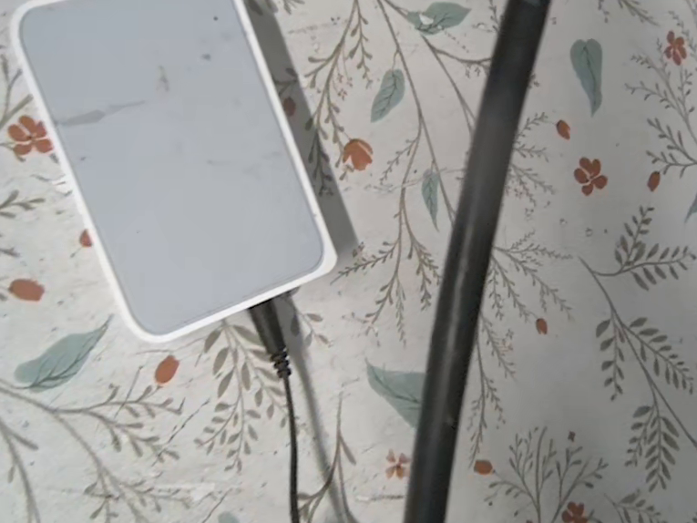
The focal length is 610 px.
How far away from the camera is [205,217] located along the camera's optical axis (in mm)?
205

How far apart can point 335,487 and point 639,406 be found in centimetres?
14.5

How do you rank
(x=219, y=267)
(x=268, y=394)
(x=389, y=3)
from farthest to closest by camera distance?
1. (x=389, y=3)
2. (x=268, y=394)
3. (x=219, y=267)

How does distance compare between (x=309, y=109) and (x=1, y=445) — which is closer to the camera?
(x=1, y=445)

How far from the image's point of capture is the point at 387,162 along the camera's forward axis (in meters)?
0.246

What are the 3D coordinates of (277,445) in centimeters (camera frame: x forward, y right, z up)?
(22.8, -2.5, -6.3)

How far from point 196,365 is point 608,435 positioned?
18.0cm

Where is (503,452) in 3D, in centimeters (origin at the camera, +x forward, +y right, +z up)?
(25.1, 6.6, -7.5)

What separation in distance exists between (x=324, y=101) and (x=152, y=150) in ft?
0.228

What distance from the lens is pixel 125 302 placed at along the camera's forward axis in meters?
0.197

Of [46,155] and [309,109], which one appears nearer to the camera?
[46,155]

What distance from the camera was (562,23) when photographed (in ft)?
0.894

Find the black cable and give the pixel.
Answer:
(472, 201)

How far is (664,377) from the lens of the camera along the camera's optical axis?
275 millimetres

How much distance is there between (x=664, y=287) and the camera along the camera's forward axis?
0.279 metres

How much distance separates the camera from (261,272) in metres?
0.208

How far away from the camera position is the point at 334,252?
21.6 centimetres

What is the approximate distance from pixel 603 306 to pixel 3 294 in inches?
9.17
